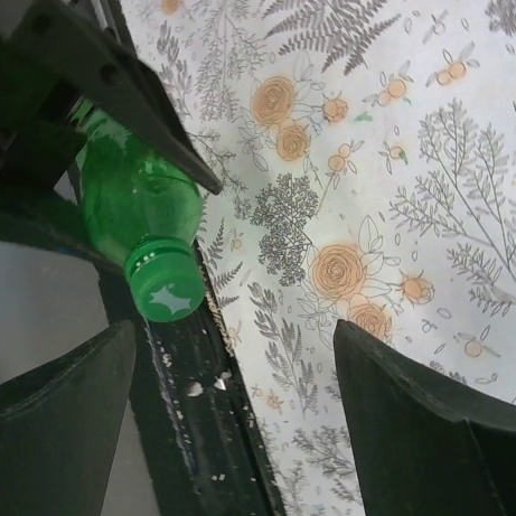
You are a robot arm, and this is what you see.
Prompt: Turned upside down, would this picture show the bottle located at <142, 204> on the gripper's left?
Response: no

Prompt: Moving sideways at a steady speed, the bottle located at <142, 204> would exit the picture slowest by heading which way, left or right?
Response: right

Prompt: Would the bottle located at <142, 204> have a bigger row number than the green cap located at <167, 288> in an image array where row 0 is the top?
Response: no

